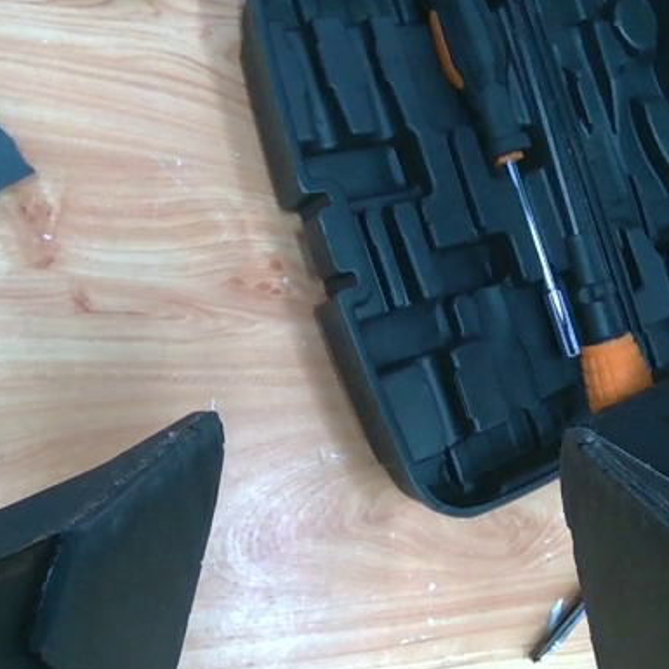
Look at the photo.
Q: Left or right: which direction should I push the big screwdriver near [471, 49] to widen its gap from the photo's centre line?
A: right
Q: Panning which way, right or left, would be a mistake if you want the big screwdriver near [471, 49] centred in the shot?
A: left
